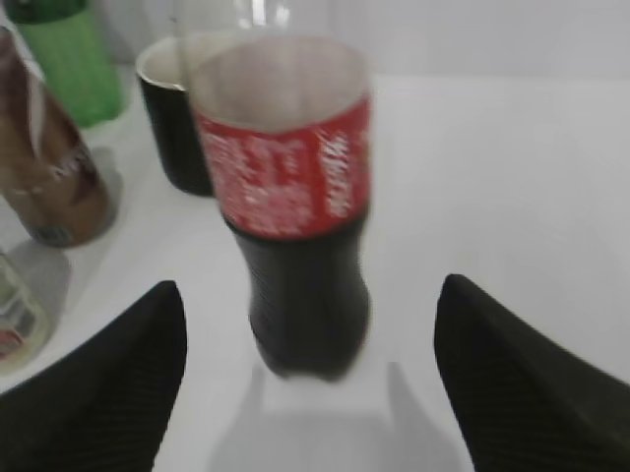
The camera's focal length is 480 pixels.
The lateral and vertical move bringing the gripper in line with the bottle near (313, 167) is 0.1 cm right and 2.9 cm up.
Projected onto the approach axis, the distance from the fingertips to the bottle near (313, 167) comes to 3.4 cm.
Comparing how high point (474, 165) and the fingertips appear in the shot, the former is higher.
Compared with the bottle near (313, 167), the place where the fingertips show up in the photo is lower.
